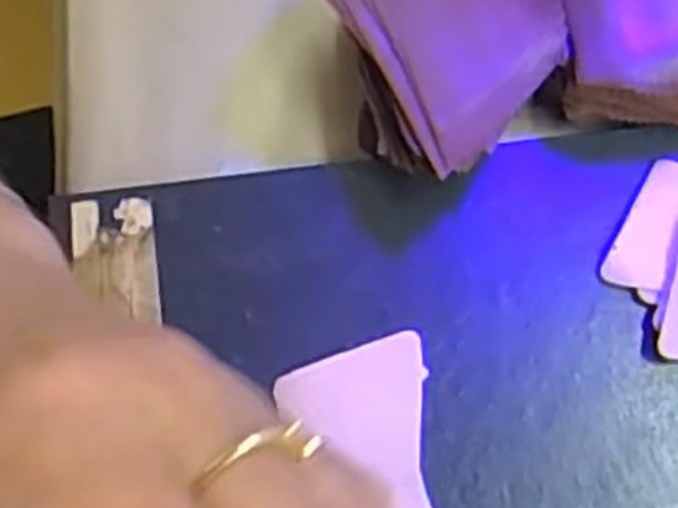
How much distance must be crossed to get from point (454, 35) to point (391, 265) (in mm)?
87

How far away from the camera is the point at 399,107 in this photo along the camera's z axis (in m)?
0.363

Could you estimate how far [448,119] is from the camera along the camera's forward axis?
35.9 cm

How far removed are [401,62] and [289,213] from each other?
71 millimetres

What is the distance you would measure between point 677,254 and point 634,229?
0.018 m

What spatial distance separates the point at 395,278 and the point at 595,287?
7.4 centimetres

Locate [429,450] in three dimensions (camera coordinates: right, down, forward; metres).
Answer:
(0.033, 0.071, 0.377)

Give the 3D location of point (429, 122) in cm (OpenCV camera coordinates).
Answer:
(3.1, -4.6, 36.0)

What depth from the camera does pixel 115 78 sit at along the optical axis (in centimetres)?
43.0

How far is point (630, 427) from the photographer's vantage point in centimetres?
37.9

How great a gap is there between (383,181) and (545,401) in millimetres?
100

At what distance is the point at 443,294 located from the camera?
385 mm

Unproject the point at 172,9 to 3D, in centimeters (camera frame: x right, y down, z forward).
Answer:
(-7.0, -10.2, 43.3)

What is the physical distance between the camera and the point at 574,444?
14.87 inches

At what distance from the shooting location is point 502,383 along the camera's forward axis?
38.2 centimetres

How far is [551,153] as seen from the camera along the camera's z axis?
391 millimetres

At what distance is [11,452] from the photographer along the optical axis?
16.0 cm

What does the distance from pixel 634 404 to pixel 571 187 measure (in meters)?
0.083
